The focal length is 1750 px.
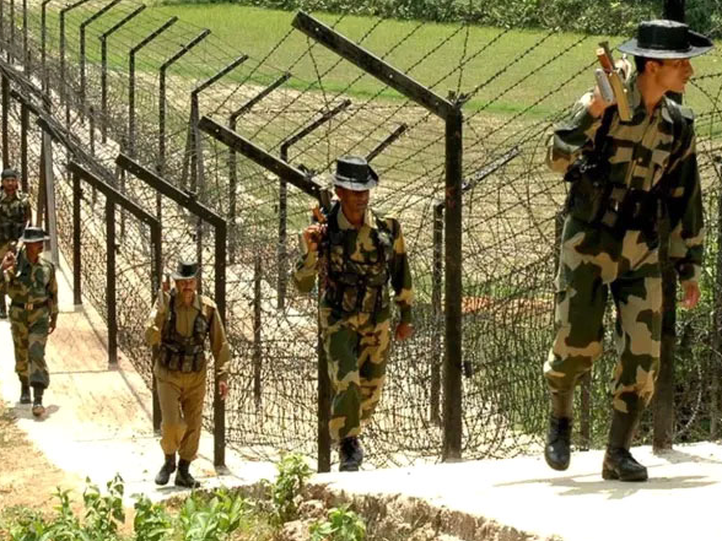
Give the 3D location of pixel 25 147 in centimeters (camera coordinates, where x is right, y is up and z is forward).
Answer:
(-333, 122, 1733)

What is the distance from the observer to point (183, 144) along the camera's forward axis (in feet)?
65.8

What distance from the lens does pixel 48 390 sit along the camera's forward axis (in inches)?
503

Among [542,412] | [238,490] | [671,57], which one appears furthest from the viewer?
[542,412]

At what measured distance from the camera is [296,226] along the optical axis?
15.0m

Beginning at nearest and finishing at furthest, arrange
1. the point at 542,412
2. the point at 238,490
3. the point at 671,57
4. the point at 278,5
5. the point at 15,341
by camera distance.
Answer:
the point at 671,57
the point at 238,490
the point at 542,412
the point at 15,341
the point at 278,5

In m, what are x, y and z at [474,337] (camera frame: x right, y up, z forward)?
(0.56, -0.34, 8.69)

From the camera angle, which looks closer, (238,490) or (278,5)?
(238,490)

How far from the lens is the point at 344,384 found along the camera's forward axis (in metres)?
7.89

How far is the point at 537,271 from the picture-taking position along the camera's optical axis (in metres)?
7.97

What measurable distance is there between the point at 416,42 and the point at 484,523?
23.2 m

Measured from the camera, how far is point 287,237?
1302 centimetres

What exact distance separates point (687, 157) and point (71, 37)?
28.9 metres

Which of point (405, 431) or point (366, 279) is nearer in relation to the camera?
point (366, 279)

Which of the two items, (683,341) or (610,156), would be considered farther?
(683,341)

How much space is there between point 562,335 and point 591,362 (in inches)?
6.7

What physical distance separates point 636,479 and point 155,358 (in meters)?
4.51

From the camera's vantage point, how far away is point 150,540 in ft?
21.7

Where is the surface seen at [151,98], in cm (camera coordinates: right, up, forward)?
(-278, 229, 2320)

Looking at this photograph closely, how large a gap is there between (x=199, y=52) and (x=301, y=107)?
571 centimetres

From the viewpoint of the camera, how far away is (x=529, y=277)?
318 inches

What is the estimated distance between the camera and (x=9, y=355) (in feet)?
45.2

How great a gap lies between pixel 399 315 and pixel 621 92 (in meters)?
2.67
